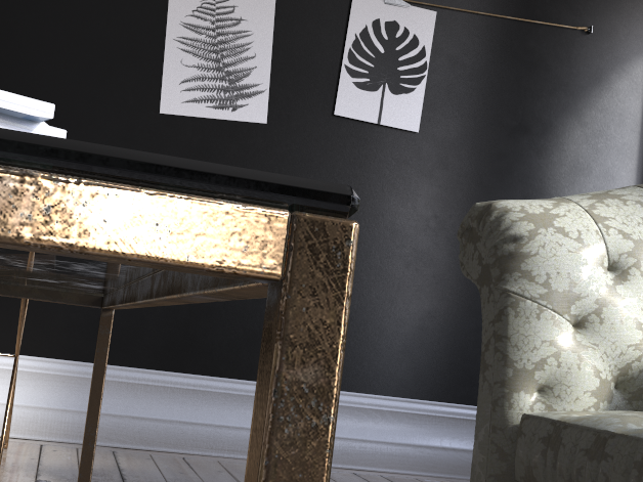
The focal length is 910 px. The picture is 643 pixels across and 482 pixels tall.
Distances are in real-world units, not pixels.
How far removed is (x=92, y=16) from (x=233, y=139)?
778mm

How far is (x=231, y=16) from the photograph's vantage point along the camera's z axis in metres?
3.95

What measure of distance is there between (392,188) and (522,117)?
736 millimetres

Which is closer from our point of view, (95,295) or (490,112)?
(95,295)

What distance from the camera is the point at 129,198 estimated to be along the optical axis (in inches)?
11.1

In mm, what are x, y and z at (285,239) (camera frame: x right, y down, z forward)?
(-12, 0, 295)

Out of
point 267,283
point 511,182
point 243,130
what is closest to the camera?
point 267,283

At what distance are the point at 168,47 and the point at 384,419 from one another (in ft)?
6.09

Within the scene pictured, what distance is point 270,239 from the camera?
11.6 inches

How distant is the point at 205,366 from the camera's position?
380cm

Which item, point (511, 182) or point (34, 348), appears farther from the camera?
point (511, 182)

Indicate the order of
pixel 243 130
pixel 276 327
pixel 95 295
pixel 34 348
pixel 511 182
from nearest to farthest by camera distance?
1. pixel 276 327
2. pixel 95 295
3. pixel 34 348
4. pixel 243 130
5. pixel 511 182

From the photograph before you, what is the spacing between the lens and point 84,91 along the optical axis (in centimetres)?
375

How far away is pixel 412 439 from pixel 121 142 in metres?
1.80

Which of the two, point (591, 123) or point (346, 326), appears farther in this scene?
point (591, 123)

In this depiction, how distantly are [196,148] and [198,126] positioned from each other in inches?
3.8

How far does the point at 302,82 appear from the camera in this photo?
4.02m

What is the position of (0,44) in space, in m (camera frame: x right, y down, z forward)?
(-1.31, -0.80, 3.67)

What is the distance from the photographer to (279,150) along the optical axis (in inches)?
156

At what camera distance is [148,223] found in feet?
0.93

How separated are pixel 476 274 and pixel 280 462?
6.84ft

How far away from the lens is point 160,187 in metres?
0.29

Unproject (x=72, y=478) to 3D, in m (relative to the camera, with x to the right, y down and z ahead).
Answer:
(-0.79, 0.75, 2.81)
